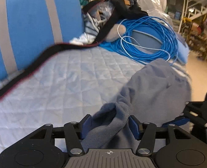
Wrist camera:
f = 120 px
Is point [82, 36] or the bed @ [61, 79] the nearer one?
bed @ [61, 79]
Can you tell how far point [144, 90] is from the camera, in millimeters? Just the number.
243
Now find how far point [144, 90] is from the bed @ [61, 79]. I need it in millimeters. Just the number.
223
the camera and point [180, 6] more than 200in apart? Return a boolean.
false
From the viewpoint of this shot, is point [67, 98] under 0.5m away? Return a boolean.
true
